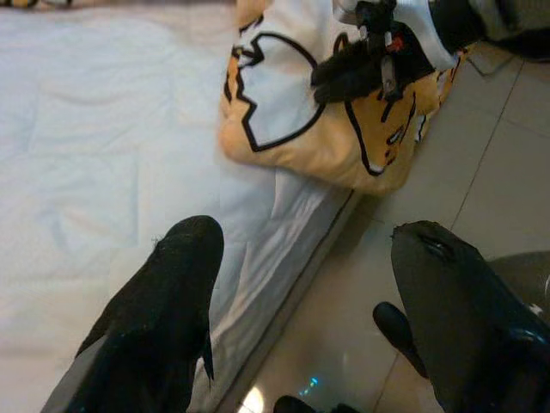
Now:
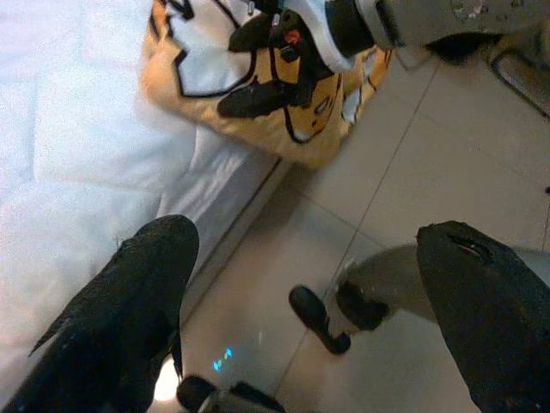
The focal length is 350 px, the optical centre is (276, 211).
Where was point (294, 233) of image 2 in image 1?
[372, 258]
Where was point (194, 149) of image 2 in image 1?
[275, 196]
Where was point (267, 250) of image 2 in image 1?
[345, 277]
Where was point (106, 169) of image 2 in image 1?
hidden
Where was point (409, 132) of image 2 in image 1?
[493, 143]
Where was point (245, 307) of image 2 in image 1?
[325, 337]
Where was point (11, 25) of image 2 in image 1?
[117, 105]
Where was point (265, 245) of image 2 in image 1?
[343, 272]
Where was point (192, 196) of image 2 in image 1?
[274, 242]
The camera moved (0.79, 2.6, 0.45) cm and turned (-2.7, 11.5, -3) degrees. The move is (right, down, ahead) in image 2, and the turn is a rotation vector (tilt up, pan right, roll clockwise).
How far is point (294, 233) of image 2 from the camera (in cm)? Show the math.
In image 1: (372, 258)
Lens distortion: small
With the camera's turn undone = (372, 258) rotated by (2.7, -11.5, 3) degrees = (297, 243)
Disparity in y = 243 - 233 = 10 px
Pixels from centre = 243 - 211 = 32 px
Depth = (focal length * move down - pixels from centre * move ahead) / disparity = (350 * 2.6 - 32 * 0.45) / 10 = (910 - 14.4) / 10 = 895.6 / 10 = 89.6 cm
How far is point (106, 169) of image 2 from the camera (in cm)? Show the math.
In image 1: hidden, so can't triangulate
Depth by eye: about 25.9 cm
